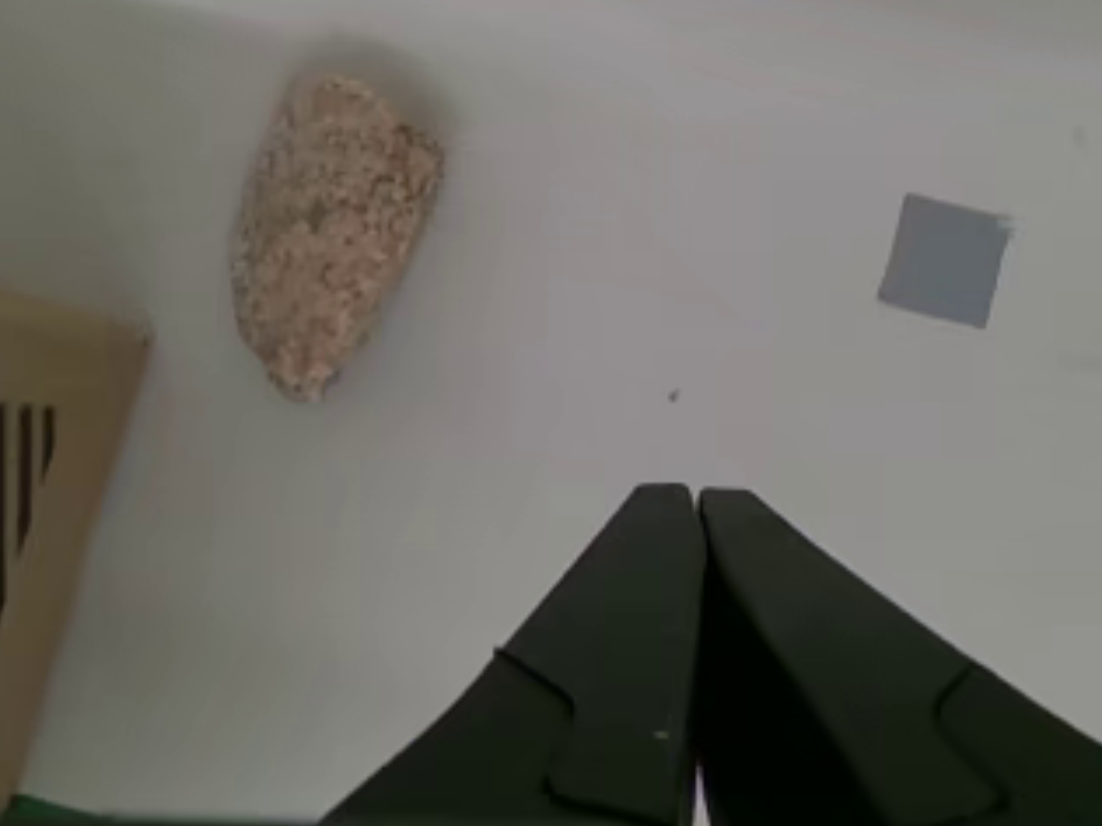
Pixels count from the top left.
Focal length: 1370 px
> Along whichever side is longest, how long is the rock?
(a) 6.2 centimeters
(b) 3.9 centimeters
(a)
